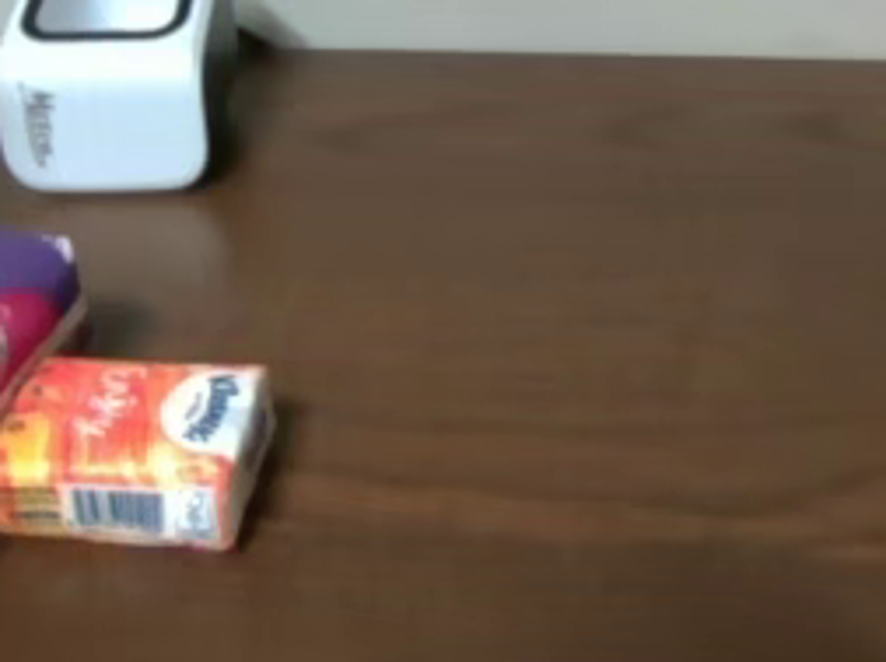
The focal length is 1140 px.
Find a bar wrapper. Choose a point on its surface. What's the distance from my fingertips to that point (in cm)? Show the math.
Where the fingertips would meet: at (505, 644), depth ≈ 9.5 cm
Bar wrapper: at (124, 446), depth ≈ 30.6 cm
Forward = object depth − fingertip depth = 30.6 − 9.5 = 21.1 cm
Right of the fingertips ≈ -10.3 cm
Down from the fingertips ≈ 2.4 cm
Distance = √(forward² + right² + down²) = √(21.1² + (-10.3)² + 2.4²) = 23.6 cm
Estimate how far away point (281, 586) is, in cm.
30.4
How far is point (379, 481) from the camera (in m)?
0.338
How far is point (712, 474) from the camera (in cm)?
33.8
